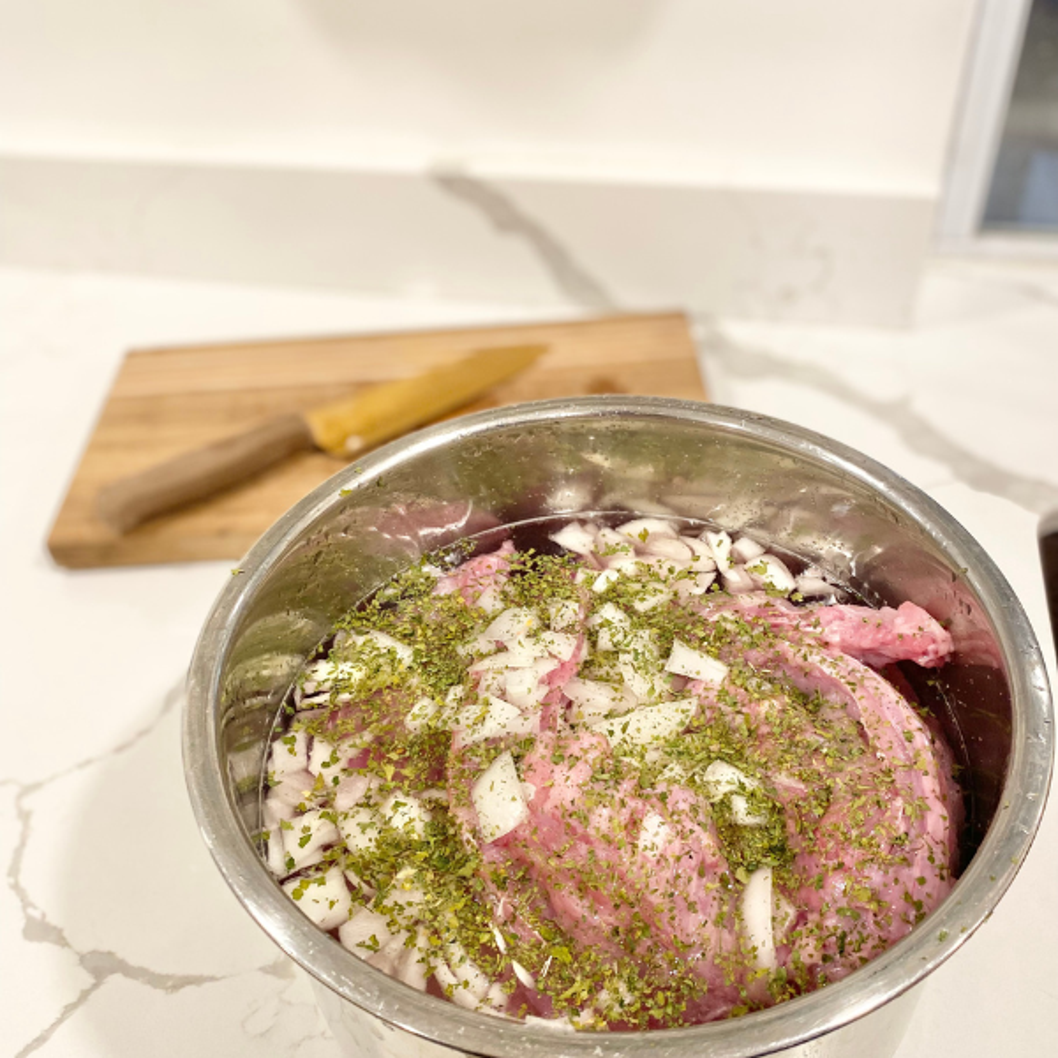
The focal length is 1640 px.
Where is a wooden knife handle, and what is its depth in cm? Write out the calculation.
Pixel: (200, 473)
Opposite edges: (99, 515), (307, 427)
Apparent span = √((307 - 99)² + (515 - 427)²) = 226 px
Actual span ≈ 12.0 cm
Depth = focal length · actual span / apparent span = 1640 · 12.0 / 226 = 87.1 cm
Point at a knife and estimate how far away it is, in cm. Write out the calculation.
Pixel: (311, 434)
Opposite edges: (96, 508), (543, 350)
Apparent span = √((543 - 96)² + (508 - 350)²) = 474 px
Actual span ≈ 25.8 cm
Depth = focal length · actual span / apparent span = 1640 · 25.8 / 474 = 89.3 cm
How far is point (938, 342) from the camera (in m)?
0.97
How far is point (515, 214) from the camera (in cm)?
99.1
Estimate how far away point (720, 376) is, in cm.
96.4
